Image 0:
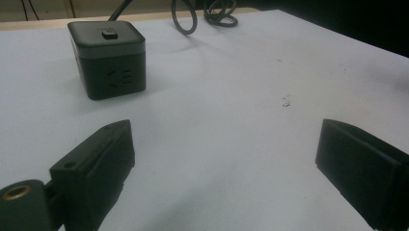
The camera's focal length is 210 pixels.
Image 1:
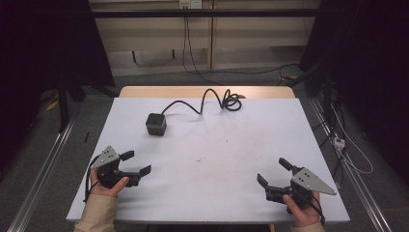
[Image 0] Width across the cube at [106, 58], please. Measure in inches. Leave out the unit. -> 2.4
